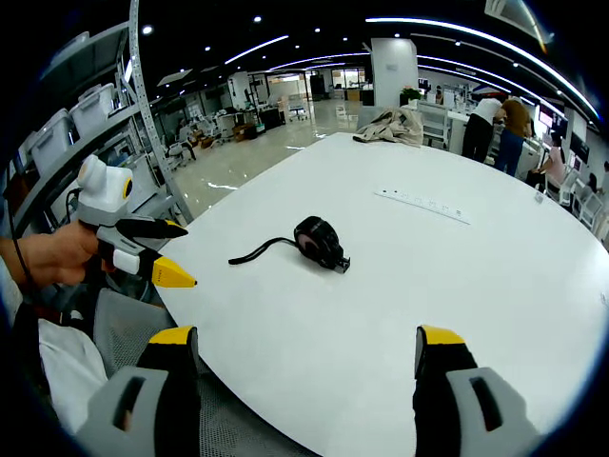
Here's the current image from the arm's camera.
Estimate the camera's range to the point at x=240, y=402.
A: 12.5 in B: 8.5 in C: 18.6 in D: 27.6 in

B

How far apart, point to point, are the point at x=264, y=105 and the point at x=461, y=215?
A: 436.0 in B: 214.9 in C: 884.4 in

B

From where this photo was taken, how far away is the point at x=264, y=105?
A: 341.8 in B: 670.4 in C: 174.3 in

C

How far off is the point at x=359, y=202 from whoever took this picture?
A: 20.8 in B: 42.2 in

A

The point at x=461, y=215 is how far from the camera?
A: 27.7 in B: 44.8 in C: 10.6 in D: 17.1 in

D

